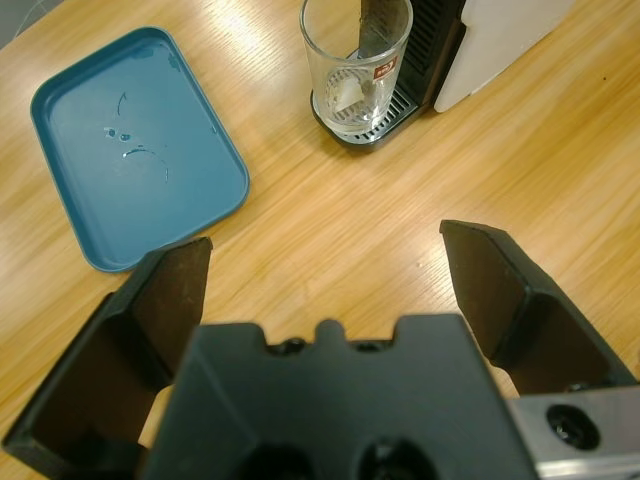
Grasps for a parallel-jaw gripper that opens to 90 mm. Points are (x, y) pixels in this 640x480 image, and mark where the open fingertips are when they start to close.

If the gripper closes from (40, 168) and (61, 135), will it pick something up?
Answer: No

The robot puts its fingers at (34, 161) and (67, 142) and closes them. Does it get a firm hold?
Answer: Yes

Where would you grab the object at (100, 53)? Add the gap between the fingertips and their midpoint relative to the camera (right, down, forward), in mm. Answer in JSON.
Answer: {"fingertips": [[195, 110], [219, 97]], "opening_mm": 28, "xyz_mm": [-121, -158, 302]}

